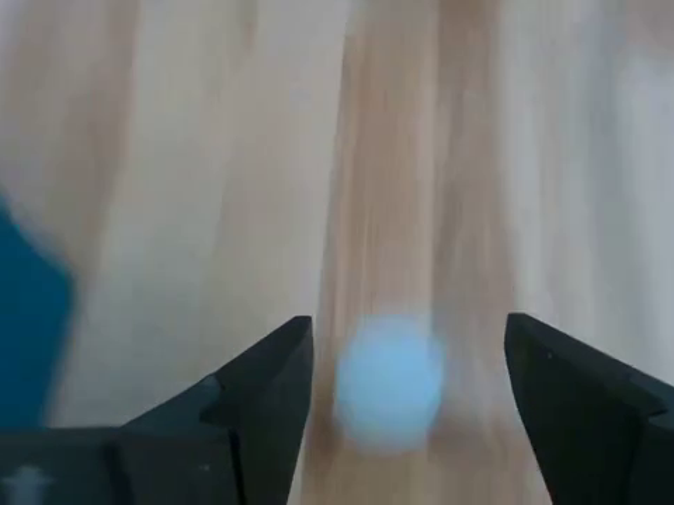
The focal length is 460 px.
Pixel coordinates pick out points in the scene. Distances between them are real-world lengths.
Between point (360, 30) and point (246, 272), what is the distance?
13.2cm

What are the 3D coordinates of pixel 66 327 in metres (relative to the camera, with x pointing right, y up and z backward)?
(-0.103, -0.029, -0.177)

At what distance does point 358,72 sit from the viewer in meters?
0.21

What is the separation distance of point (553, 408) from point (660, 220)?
6.10 inches

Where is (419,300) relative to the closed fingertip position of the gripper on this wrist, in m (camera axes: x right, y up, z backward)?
(0.017, 0.000, -0.071)

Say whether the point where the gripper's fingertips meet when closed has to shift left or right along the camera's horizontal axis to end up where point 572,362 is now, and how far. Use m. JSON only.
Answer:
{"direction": "right", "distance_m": 0.024}

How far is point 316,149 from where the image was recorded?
201 mm

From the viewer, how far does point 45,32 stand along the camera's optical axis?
0.730 ft

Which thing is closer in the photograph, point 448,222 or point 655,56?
point 448,222

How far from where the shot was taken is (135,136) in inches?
8.04

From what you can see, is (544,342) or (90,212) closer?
(544,342)

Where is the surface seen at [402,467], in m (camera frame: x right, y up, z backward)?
(0.023, -0.077, -0.160)

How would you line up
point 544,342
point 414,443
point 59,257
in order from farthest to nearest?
1. point 59,257
2. point 414,443
3. point 544,342

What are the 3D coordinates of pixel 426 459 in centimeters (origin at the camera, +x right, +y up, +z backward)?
(3.2, -7.4, -16.0)

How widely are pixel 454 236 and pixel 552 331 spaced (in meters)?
0.10

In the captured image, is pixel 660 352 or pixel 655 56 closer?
pixel 660 352

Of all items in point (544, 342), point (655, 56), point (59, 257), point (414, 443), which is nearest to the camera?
point (544, 342)

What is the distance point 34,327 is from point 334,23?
18.8 centimetres

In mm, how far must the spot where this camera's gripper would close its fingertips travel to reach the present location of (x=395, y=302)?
71

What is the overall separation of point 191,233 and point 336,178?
0.06m

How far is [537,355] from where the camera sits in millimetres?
84

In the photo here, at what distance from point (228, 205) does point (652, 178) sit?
187 mm

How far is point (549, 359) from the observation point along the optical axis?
7.9 cm

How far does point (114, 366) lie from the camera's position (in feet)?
0.57

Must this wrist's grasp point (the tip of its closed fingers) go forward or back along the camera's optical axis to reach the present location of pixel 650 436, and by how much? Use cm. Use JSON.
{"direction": "back", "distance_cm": 5.3}

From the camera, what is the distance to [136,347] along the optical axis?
175 millimetres

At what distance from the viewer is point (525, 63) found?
214 millimetres
